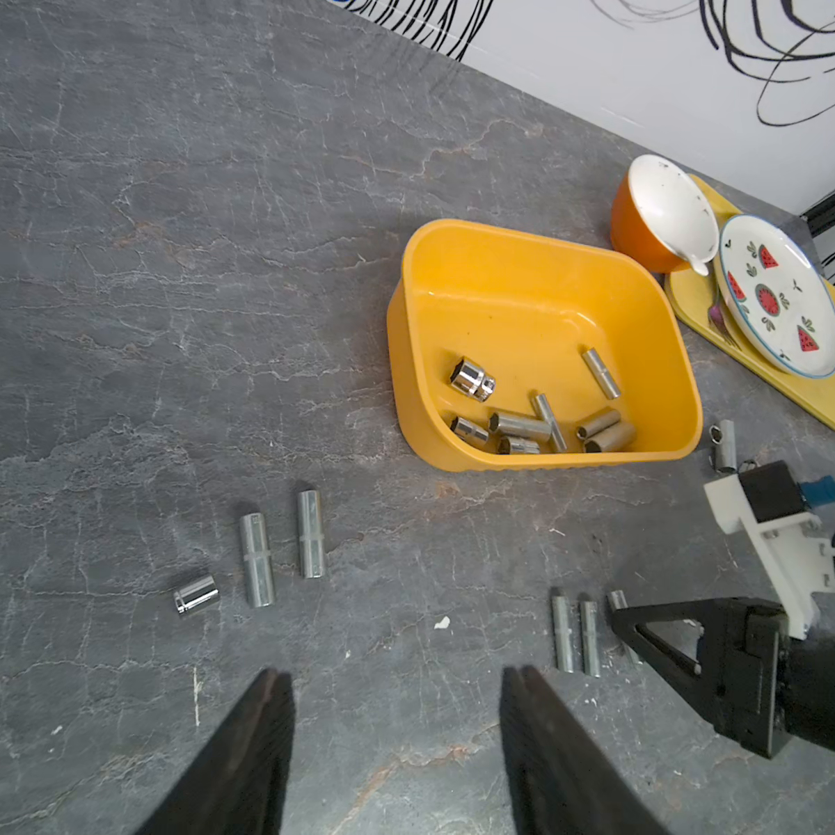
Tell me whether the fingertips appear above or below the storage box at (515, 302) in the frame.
below
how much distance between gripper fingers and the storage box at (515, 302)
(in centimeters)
35.4 cm
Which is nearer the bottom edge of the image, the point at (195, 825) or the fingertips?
the point at (195, 825)
